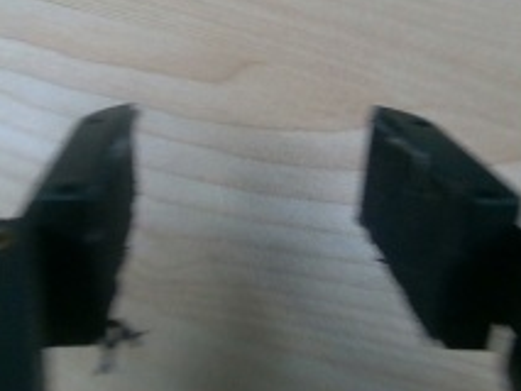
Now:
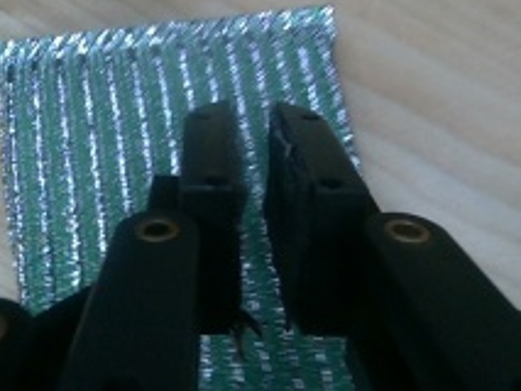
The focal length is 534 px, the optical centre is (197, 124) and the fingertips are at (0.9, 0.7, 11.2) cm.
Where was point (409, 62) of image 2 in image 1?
[28, 9]
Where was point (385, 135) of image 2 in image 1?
[2, 66]
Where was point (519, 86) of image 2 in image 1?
[124, 9]
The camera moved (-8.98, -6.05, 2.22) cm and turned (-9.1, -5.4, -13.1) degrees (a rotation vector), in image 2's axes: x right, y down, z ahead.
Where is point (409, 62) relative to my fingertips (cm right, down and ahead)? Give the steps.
Same point in image 1: (28, 9)
Lens distortion: small
With the camera's turn undone = (28, 9) rotated by (9.1, 5.4, 13.1) degrees = (115, -111)
Disparity in x = 115 - 409 = -294 px
Pixels from centre = 115 - 197 = -82 px
Depth = (focal length * move right - pixels from centre * move ahead) / disparity = (534 * (-8.98) - (-82) * 2.22) / (-294) = (-4795.32 - (-182.04)) / (-294) = -4613.28 / (-294) = 15.7 cm
Right of the camera = (x - centre x) * depth / focal length = (409 - 197) * 15.7 / 534 = 6.2 cm
Down from the camera = (y - centre y) * depth / focal length = (62 - 124) * 15.7 / 534 = -1.8 cm
Offset = (right, down, depth) - fingertips = (6.2, -1.8, 15.7) - (0.9, 0.7, 11.2) = (5.3, -2.5, 4.5) cm
Would closing now pinch that exact spot? no
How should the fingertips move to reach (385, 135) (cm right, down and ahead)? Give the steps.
Same point in image 1: (2, 66)
Lens distortion: small
With the camera's turn undone = (2, 66) rotated by (9.1, 5.4, 13.1) degrees = (79, -56)
Disparity in x = 79 - 385 = -306 px
Pixels from centre = 79 - 197 = -118 px
Depth = (focal length * move right - pixels from centre * move ahead) / disparity = (534 * (-8.98) - (-118) * 2.22) / (-306) = (-4795.32 - (-261.96)) / (-306) = -4533.36 / (-306) = 14.8 cm
Right of the camera = (x - centre x) * depth / focal length = (385 - 197) * 14.8 / 534 = 5.2 cm
Down from the camera = (y - centre y) * depth / focal length = (135 - 124) * 14.8 / 534 = 0.3 cm
Offset = (right, down, depth) - fingertips = (5.2, 0.3, 14.8) - (0.9, 0.7, 11.2) = (4.3, -0.4, 3.6) cm
Would closing now pinch that exact spot? no
